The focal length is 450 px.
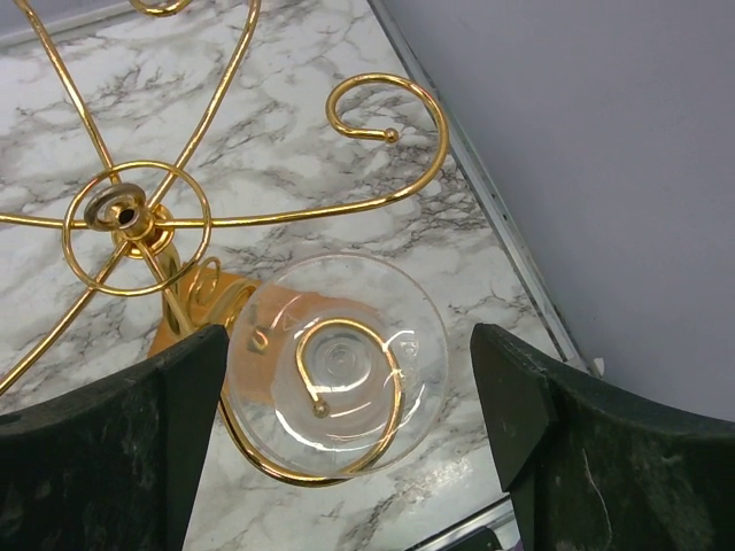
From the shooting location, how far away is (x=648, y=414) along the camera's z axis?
7.4 centimetres

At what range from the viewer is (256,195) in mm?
523

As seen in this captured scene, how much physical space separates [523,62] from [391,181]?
18.7 cm

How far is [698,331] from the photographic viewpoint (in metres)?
0.376

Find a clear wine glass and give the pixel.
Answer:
(338, 365)

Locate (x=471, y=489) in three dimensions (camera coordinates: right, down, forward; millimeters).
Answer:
(103, 215, 455)

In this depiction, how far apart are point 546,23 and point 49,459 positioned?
468 millimetres

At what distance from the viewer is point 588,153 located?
0.414 meters

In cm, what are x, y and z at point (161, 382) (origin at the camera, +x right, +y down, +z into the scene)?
(-4.7, 2.4, 10.1)

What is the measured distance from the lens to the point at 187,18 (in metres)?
0.583

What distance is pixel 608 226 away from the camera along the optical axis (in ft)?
1.404

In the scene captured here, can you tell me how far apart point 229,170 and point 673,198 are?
1.461 feet

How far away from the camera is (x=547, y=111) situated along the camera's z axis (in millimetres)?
445

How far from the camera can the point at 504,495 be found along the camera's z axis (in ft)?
1.495

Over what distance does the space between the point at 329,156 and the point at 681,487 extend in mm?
524

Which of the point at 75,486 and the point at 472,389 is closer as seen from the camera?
the point at 75,486

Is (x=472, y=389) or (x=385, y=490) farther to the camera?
(x=472, y=389)
